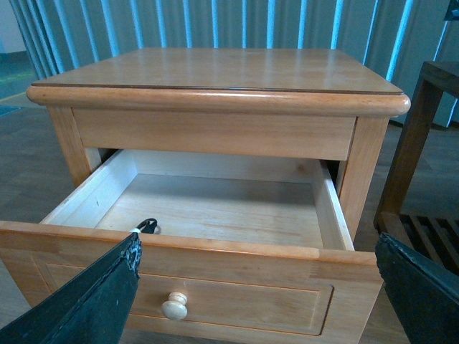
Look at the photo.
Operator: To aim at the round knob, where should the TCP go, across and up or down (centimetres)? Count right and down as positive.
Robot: [-6, 17]
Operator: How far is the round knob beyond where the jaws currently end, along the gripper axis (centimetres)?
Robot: 9
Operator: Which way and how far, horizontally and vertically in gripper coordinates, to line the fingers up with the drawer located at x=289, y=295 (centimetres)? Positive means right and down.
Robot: [5, 16]
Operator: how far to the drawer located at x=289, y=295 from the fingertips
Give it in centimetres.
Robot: 19
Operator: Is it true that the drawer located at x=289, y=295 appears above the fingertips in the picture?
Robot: no
